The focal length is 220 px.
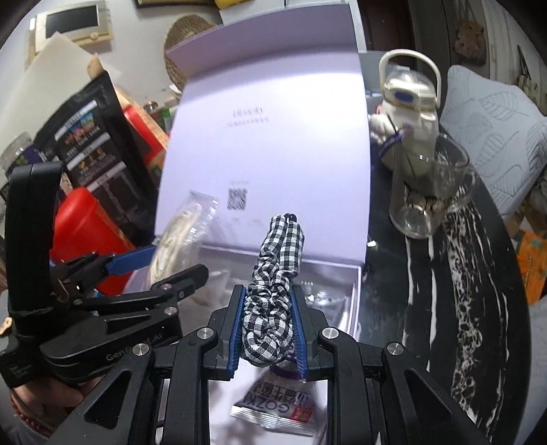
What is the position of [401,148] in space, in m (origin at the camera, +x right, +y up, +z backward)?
(0.122, 0.072, -0.173)

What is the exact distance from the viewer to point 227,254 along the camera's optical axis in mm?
195

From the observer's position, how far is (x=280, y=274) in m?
0.117

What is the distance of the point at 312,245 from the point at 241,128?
0.422 feet

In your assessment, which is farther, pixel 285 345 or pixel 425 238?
pixel 425 238

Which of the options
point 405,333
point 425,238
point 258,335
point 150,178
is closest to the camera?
point 258,335

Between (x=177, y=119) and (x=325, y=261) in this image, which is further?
(x=177, y=119)

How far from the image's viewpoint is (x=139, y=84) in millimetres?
418

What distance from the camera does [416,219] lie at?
0.665 ft

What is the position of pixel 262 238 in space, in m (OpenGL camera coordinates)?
(-0.009, -0.013, -0.179)

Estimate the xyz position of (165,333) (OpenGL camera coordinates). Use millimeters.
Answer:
(-57, -58, -94)

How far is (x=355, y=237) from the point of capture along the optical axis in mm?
154

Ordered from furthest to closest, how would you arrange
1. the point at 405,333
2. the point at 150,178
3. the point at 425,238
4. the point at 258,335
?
1. the point at 150,178
2. the point at 425,238
3. the point at 405,333
4. the point at 258,335

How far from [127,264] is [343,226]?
18.9 cm

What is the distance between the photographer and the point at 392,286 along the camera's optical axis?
0.190m

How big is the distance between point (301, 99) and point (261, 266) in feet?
0.502

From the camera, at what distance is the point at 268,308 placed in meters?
0.102

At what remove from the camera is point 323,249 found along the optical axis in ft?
0.531

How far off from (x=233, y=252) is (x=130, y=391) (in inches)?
5.99

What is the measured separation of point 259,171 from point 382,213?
0.574 feet

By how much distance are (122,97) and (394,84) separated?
1.176ft

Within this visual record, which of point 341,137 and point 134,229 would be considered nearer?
point 341,137

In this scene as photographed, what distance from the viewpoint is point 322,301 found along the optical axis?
6.31 inches
